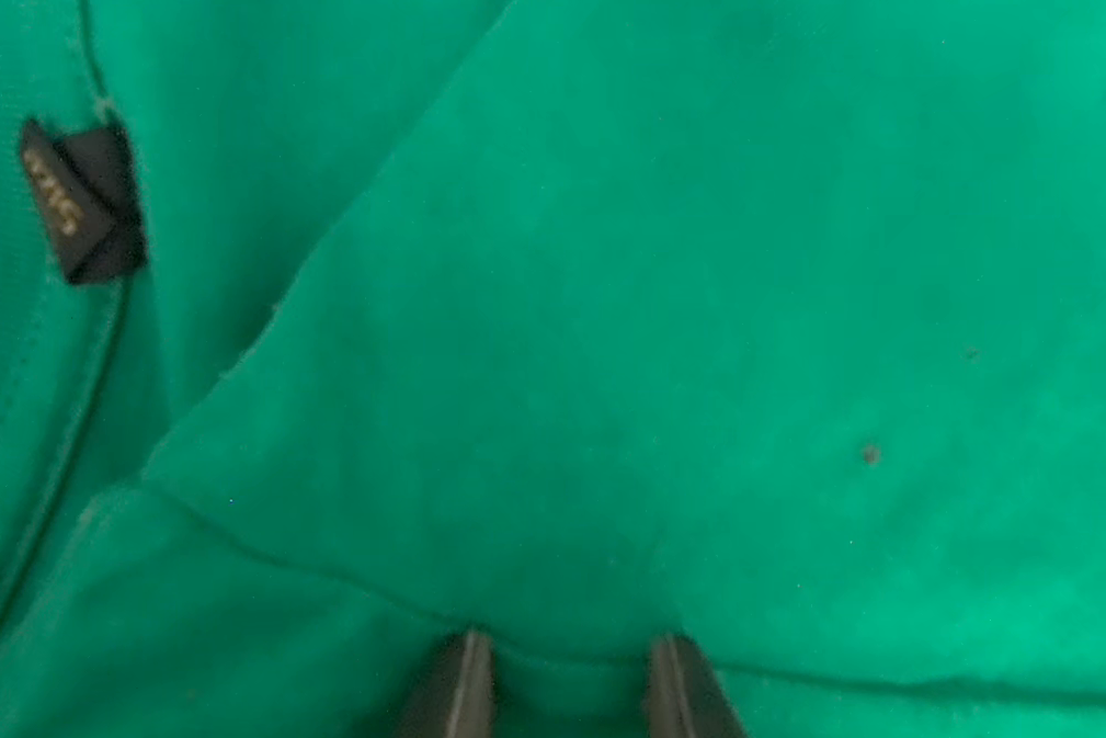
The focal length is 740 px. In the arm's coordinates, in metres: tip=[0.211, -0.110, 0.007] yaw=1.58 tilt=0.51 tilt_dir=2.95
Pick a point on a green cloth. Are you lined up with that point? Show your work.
Green cloth: pixel (879, 100)
Where the gripper would land: (577, 671)
Error right in the picture ≈ 0.041 m
Error up in the picture ≈ 0.071 m
Picture right, in the arm's axes = (cos(yaw), sin(yaw)) = (cos(1.58), sin(1.58)) = (-0.009, 1.000)
Picture up, in the arm's axes = (-sin(yaw), cos(yaw)) = (-1.000, -0.009)
Move = error right * picture right + error up * picture up = 0.041 * (-0.009, 1.000) + 0.071 * (-1.000, -0.009) = (-0.071, 0.040) m
New position = tip + move = (0.211, -0.110) + (-0.071, 0.040) = (0.140, -0.070) m
Length of the move = sqrt((-0.071)^2 + 0.040^2) = 0.081 m
Lined up (within 0.02 m)? 0.081 >= 0.02, so no
